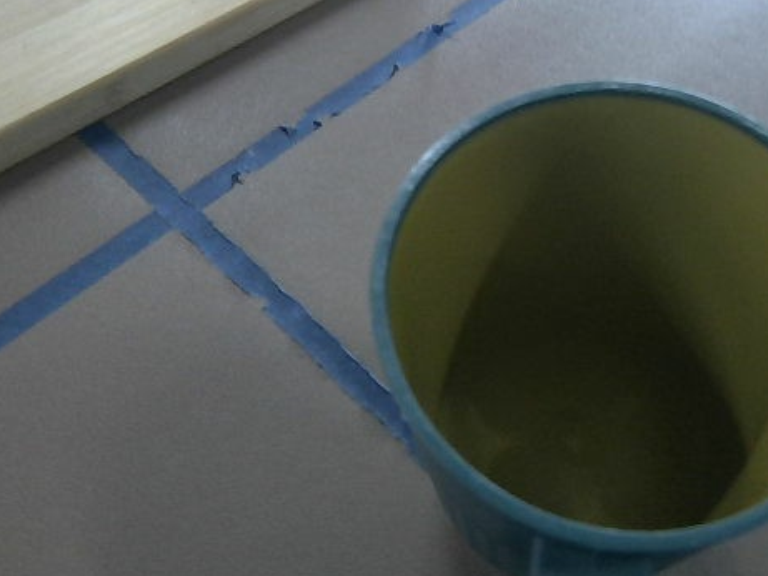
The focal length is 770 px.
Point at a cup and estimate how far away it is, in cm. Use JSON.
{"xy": [618, 428], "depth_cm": 20.4}
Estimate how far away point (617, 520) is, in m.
0.194
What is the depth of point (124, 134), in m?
0.265
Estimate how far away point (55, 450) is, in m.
0.205
